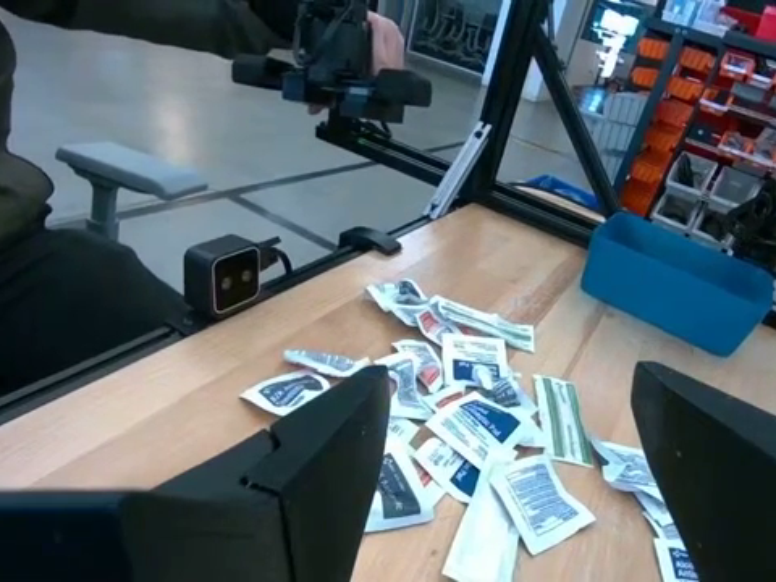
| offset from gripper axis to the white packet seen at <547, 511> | 0.040 metres to the right, 0.171 metres down |
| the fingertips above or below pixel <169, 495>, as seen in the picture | above |
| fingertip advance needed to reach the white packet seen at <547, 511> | 0.143 metres |
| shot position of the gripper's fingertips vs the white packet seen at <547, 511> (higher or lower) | higher |
